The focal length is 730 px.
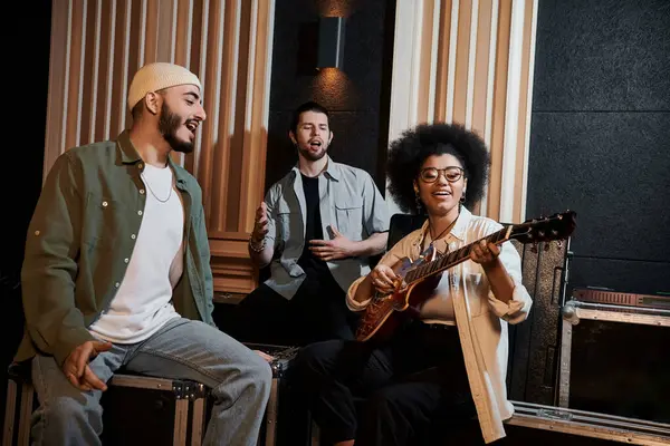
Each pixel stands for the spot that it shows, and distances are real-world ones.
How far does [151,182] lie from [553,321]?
76.7 inches

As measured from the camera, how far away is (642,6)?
158 inches

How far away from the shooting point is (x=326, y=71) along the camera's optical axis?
4.59 m

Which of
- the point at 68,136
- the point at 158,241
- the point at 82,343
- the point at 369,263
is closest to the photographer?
the point at 82,343

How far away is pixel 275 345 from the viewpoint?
395 centimetres

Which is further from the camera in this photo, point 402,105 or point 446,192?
point 402,105

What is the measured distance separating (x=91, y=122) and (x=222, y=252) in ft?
4.36

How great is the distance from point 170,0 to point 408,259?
272 centimetres

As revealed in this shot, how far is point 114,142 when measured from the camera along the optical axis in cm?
305

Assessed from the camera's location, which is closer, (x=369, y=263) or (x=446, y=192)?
(x=446, y=192)

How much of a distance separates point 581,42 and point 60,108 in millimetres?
3377

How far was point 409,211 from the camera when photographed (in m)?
3.75

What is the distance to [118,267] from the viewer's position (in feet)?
9.22

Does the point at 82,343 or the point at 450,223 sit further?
the point at 450,223

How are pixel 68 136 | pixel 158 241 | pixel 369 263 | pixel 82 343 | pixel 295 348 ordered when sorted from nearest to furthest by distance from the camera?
pixel 82 343, pixel 158 241, pixel 295 348, pixel 369 263, pixel 68 136

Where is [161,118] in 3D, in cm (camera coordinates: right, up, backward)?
(-74, 45, -313)

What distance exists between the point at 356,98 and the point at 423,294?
6.10ft

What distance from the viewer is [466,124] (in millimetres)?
4195

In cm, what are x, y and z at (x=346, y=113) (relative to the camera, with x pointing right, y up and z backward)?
(7, 68, -454)

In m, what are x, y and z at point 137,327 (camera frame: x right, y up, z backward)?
(-0.76, -0.40, -2.82)

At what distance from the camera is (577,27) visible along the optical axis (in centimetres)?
412

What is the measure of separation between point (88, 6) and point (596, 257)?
3655mm

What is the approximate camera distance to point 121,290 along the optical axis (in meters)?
2.84
